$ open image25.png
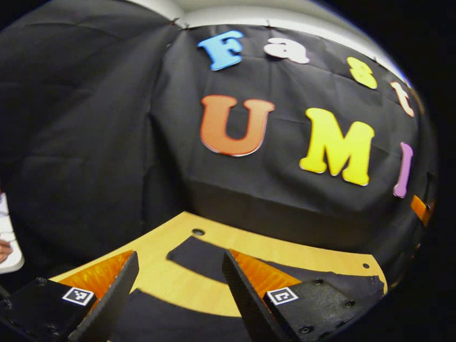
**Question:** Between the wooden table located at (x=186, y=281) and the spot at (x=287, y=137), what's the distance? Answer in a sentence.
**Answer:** The direct distance between the wooden table located at (x=186, y=281) and the spot at (x=287, y=137) works out to 69.8 cm.

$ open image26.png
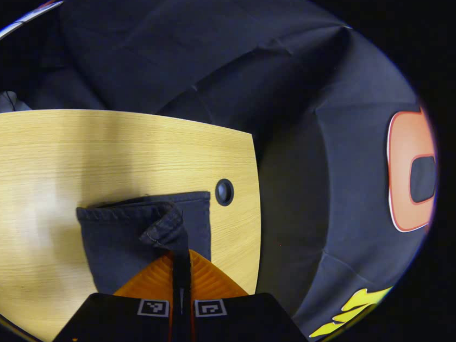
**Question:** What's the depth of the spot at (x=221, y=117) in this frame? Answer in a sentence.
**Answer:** Looking through the camera, the spot at (x=221, y=117) is about 59.0 cm away.

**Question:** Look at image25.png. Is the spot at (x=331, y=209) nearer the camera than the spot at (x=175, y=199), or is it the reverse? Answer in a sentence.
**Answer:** In the depth comparison of the spot at (x=331, y=209) and the spot at (x=175, y=199), the closer one is the spot at (x=331, y=209).

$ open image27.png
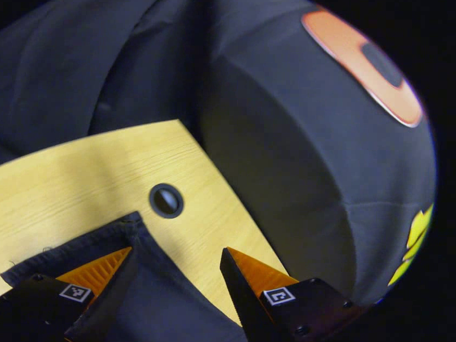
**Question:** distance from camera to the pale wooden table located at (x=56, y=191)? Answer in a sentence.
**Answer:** Relative to the camera, the pale wooden table located at (x=56, y=191) sits at a depth of 13.3 cm.

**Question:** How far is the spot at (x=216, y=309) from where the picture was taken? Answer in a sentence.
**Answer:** Relative to the camera, the spot at (x=216, y=309) sits at a depth of 20.8 cm.

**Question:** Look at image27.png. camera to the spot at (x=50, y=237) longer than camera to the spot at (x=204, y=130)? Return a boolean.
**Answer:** false

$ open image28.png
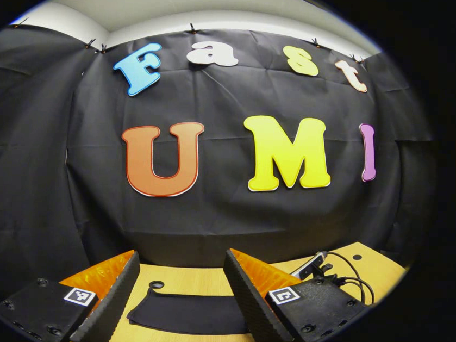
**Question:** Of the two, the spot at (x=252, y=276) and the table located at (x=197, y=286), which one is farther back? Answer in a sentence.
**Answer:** In terms of distance to the camera, between the spot at (x=252, y=276) and the table located at (x=197, y=286) the larger belongs to the table located at (x=197, y=286).

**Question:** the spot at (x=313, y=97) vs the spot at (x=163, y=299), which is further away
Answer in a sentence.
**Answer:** Out of the spot at (x=313, y=97) and the spot at (x=163, y=299), the one further from the camera is the spot at (x=313, y=97).

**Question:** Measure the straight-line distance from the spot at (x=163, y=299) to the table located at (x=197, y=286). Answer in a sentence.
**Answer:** The vector from the spot at (x=163, y=299) to the table located at (x=197, y=286) has a length of 13.9 cm.

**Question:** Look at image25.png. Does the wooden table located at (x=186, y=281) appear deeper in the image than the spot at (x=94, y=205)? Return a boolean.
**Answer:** false

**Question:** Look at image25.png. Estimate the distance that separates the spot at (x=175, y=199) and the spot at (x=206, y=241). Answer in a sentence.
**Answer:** From the spot at (x=175, y=199) to the spot at (x=206, y=241) it is 39.3 cm.

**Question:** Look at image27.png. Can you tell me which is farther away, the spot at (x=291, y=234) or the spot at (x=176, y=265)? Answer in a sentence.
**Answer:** Looking at the spot at (x=291, y=234) and the spot at (x=176, y=265), the one further back is the spot at (x=291, y=234).

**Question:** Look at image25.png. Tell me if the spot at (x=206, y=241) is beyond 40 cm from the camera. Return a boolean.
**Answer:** true

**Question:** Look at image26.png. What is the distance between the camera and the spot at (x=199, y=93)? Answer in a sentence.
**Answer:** Relative to the camera, the spot at (x=199, y=93) sits at a depth of 57.5 cm.

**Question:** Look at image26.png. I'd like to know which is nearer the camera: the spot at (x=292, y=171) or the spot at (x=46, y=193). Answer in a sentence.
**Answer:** Comparing the spot at (x=292, y=171) and the spot at (x=46, y=193), the smaller distance from the camera belongs to the spot at (x=46, y=193).

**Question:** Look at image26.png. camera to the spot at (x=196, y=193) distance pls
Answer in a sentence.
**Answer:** The z-distance from the camera to the spot at (x=196, y=193) is 28.5 cm.

